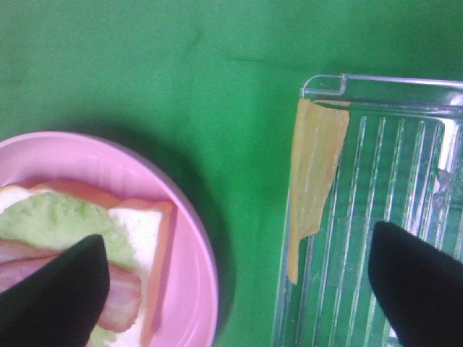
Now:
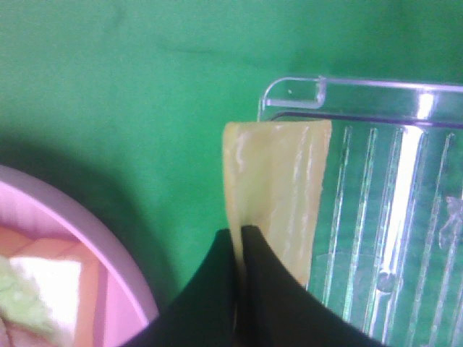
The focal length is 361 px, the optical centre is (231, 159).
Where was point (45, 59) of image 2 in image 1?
[142, 66]
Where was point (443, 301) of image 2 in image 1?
hidden
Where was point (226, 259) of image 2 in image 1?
on the gripper
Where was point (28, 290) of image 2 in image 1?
[122, 230]
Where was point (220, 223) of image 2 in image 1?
[263, 190]
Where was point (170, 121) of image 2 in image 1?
[229, 111]
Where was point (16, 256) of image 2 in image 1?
[113, 208]
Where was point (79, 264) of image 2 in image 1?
[160, 214]
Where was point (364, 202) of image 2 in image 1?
[375, 175]
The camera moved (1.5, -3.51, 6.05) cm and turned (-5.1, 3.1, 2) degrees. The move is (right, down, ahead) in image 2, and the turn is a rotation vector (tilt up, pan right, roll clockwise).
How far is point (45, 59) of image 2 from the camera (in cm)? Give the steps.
Match in image 1: (142, 66)
Lens distortion: small
Without the rotation = (142, 66) rotated by (5.1, -3.1, -2) degrees = (114, 33)
Shift in x = 114 - 45 = 69 px
Pixels from centre = 114 - 231 = -117 px
Depth = (focal length * move right - pixels from centre * move ahead) / shift = (361 * 1.5 - (-117) * 6.05) / 69 = (541.5 - (-707.85)) / 69 = 1249.35 / 69 = 18.1 cm
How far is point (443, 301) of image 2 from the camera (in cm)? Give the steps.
Match in image 1: hidden, so can't triangulate
Depth ~ 18.2 cm
